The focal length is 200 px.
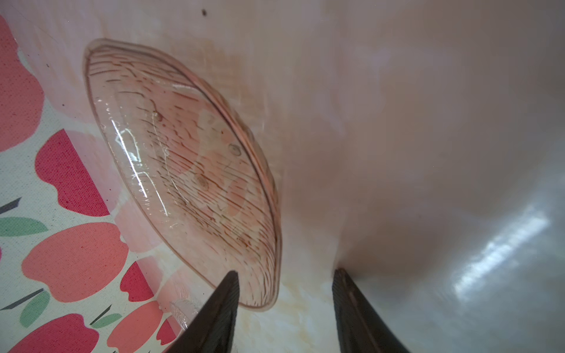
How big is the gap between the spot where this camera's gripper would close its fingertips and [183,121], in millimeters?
96

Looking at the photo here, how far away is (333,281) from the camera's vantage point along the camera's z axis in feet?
0.31

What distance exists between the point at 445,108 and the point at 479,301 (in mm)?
61

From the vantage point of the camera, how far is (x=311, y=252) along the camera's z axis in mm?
100

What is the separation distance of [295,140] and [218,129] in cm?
4.4

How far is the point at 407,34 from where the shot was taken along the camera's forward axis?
4.7 centimetres

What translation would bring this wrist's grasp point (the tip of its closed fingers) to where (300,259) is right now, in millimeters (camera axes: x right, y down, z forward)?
(9, -4, 14)

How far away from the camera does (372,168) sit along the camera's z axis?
0.07 meters

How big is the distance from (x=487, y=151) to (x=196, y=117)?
0.371 ft

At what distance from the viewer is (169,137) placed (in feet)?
0.42

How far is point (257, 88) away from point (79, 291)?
607mm

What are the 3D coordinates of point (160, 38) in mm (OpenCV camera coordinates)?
(-59, -58, 93)

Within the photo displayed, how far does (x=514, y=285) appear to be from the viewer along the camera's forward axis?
0.06 meters

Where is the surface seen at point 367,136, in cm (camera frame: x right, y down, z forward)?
(2.6, -0.9, 6.2)

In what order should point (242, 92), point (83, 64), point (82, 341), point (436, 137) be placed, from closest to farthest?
point (436, 137)
point (242, 92)
point (83, 64)
point (82, 341)

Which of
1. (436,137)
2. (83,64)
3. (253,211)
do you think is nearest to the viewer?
(436,137)

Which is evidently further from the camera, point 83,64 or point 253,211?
point 83,64

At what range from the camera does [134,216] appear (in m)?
0.29

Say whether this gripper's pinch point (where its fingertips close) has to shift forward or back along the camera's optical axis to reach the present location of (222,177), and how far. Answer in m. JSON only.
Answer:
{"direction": "forward", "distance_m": 0.021}

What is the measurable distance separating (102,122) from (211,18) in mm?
186

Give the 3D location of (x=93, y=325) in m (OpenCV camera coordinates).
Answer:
(-0.459, 0.352, 0.472)

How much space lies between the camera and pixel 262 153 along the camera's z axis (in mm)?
89

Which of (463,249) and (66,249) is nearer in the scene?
(463,249)

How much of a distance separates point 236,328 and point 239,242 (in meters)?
0.17

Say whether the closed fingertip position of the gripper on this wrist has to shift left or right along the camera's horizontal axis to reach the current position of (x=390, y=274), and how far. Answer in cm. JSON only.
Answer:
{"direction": "right", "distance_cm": 4.3}

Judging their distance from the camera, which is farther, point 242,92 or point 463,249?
point 242,92

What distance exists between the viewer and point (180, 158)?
0.437ft
